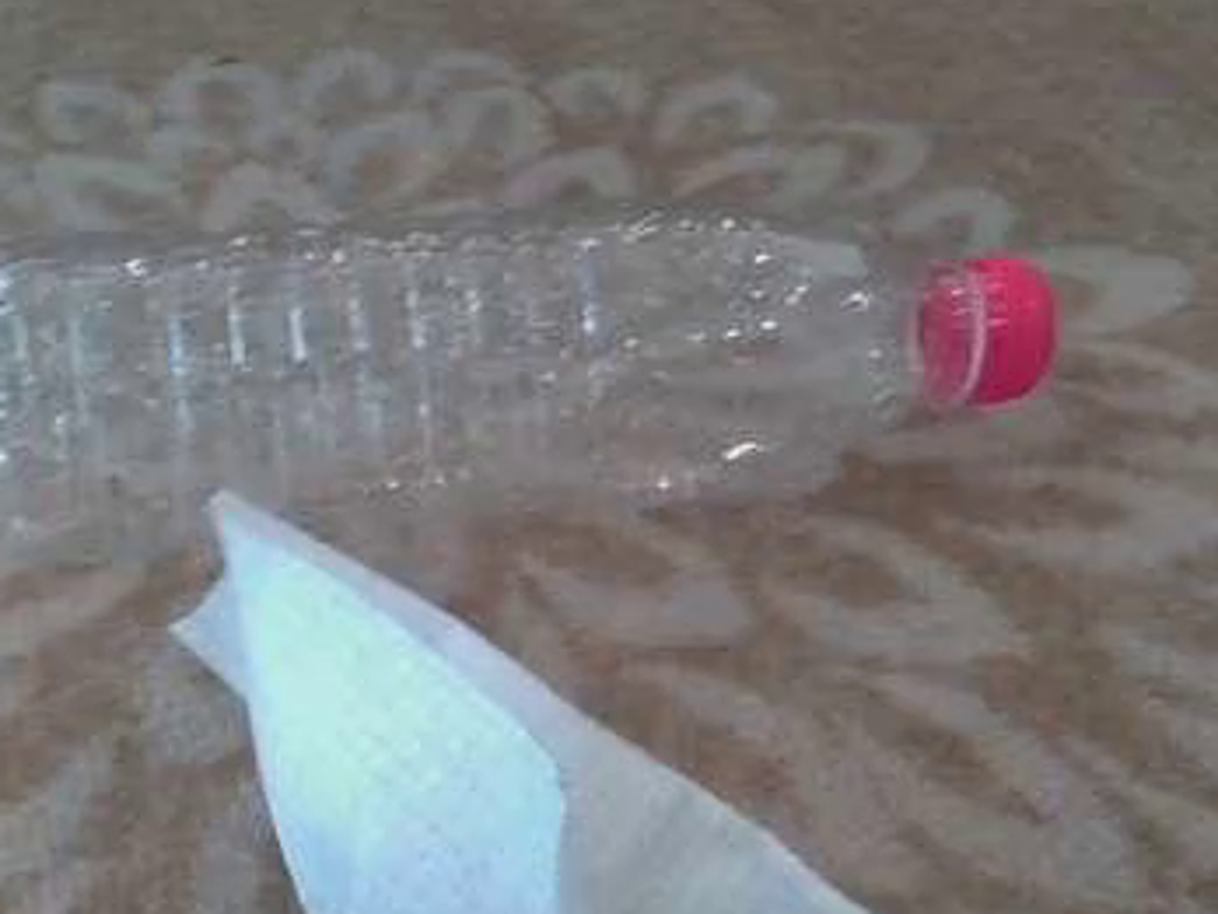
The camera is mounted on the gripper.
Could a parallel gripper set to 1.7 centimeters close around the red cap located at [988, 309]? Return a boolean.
false
